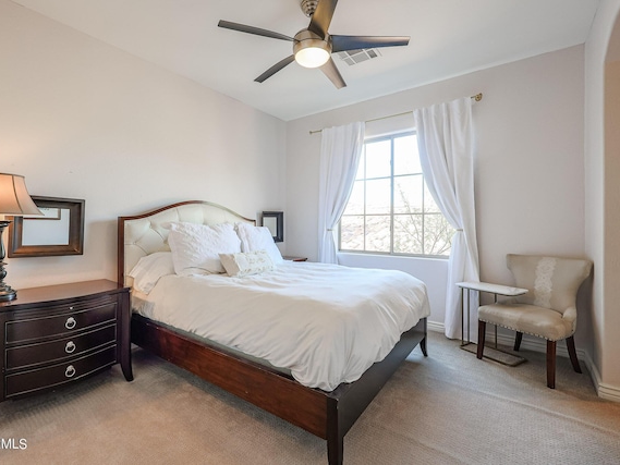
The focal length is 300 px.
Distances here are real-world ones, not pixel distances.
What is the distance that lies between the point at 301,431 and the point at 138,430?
0.97 m

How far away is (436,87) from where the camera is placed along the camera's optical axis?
347 centimetres

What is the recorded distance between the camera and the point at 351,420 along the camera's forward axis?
1.57m

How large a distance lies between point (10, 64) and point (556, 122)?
463cm

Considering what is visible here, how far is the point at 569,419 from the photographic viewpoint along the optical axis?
6.31ft

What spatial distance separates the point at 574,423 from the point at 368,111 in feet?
11.6

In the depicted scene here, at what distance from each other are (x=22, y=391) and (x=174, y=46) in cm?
293

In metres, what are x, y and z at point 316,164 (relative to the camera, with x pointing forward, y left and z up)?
(4.41, -0.08, 1.01)

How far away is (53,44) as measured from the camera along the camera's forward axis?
2.33m

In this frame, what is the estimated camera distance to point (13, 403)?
1.94 metres

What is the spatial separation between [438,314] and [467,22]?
287 cm

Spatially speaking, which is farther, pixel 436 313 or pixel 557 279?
pixel 436 313

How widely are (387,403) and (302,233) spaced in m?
2.86

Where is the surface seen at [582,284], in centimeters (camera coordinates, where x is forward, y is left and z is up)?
(275, -242, -47)

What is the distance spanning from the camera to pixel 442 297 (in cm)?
347

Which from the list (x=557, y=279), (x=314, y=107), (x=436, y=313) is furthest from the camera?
(x=314, y=107)

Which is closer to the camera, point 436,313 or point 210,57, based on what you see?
point 210,57

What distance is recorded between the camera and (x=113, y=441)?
5.36 ft

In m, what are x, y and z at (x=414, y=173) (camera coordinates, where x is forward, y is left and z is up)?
(3.69, -1.27, 0.72)

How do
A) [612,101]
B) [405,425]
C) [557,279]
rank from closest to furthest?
[405,425] < [612,101] < [557,279]

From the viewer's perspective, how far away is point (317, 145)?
4.39 meters

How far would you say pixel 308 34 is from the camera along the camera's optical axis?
2.00 m
